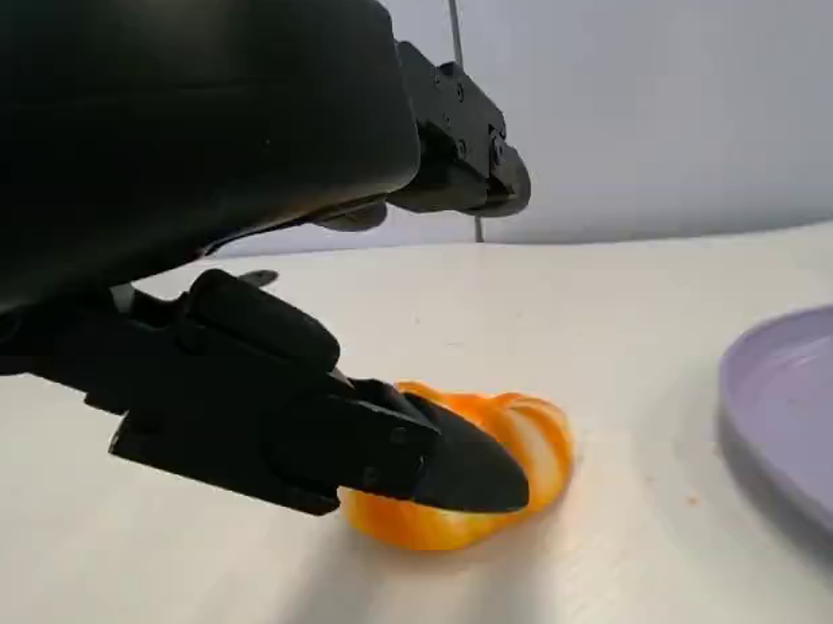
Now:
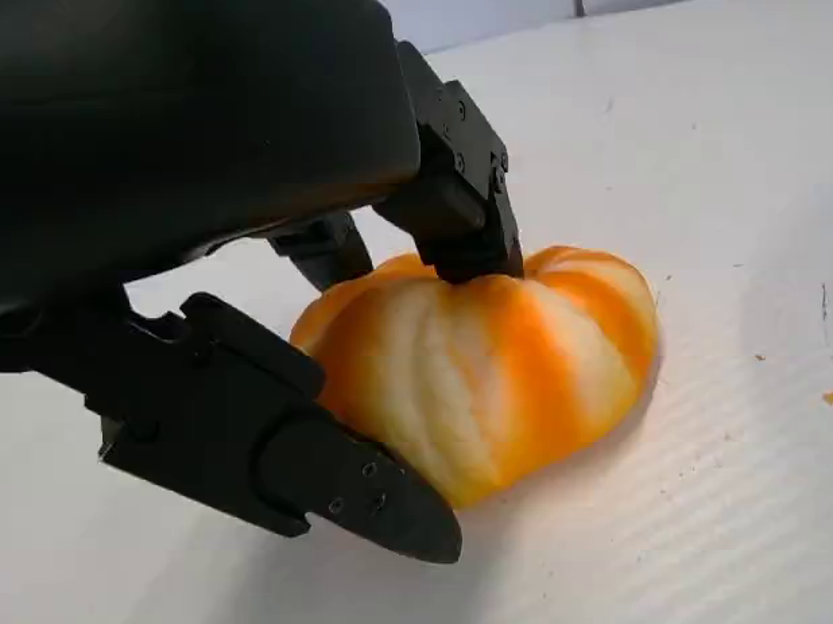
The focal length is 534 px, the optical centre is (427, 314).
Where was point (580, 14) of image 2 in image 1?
[480, 240]
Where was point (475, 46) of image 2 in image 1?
[399, 253]
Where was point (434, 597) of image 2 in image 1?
out of view
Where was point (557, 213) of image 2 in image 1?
[499, 391]
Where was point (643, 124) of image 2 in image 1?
[546, 332]
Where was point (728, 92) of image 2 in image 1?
[597, 316]
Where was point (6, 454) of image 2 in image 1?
out of view
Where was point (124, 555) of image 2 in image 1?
out of view
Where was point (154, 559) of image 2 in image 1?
out of view
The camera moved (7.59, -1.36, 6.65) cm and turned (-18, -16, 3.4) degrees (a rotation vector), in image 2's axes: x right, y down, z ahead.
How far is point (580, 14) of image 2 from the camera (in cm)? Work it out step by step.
In image 1: (480, 240)
Lens distortion: small
Corrected for the turn = (480, 240) rotated by (18, 16, -3.4) degrees = (644, 32)
Parallax in x = 644 - 580 = 64 px
Pixels from centre = 644 - 427 = 217 px
Depth = (focal length * move right - pixels from centre * move ahead) / parallax = (534 * 7.59 - 217 * 6.65) / 64 = (4053.06 - 1443.05) / 64 = 2610.01 / 64 = 40.8 cm
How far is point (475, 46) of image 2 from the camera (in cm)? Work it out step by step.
In image 1: (399, 253)
Lens distortion: small
Corrected for the turn = (399, 253) rotated by (18, 16, -3.4) degrees = (546, 63)
Parallax in x = 546 - 475 = 71 px
Pixels from centre = 546 - 427 = 119 px
Depth = (focal length * move right - pixels from centre * move ahead) / parallax = (534 * 7.59 - 119 * 6.65) / 71 = (4053.06 - 791.35) / 71 = 3261.71 / 71 = 45.9 cm
